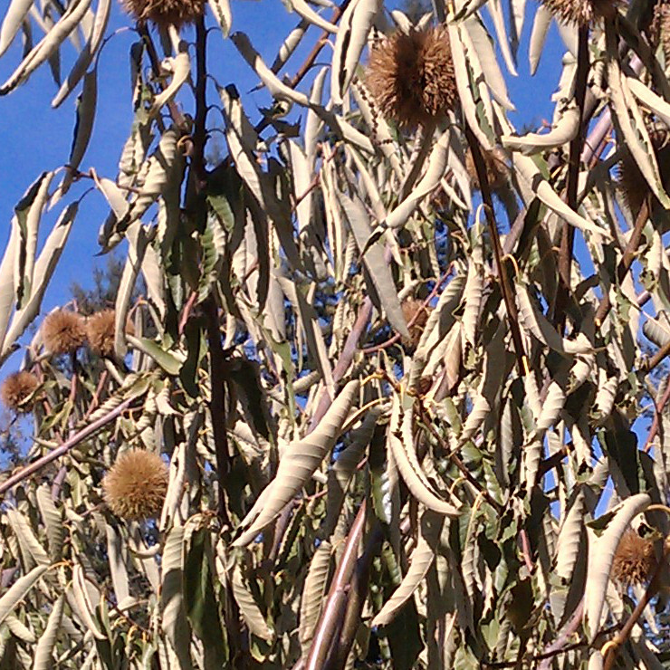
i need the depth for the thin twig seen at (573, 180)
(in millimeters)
I'd say 1170 millimeters.

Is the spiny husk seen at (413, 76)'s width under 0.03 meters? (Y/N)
N

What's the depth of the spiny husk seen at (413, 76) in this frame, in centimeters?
That's 120.9 centimeters.

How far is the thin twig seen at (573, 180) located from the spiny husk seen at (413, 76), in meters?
approx 0.132 meters

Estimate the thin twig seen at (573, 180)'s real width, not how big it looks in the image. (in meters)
I'd say 0.007 meters.

